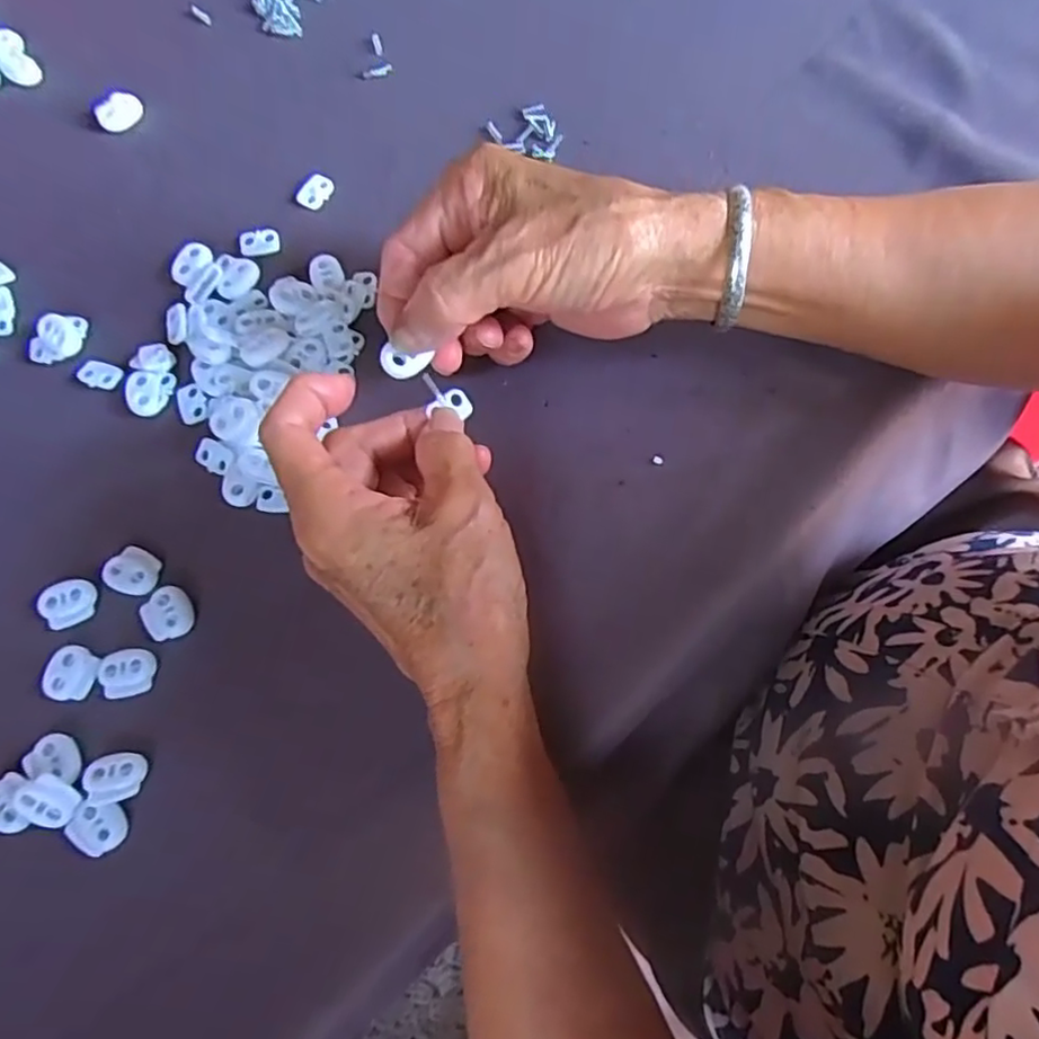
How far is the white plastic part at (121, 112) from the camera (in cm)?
35.8
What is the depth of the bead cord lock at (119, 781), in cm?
27.4
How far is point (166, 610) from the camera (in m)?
0.289
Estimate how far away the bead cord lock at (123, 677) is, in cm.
28.3
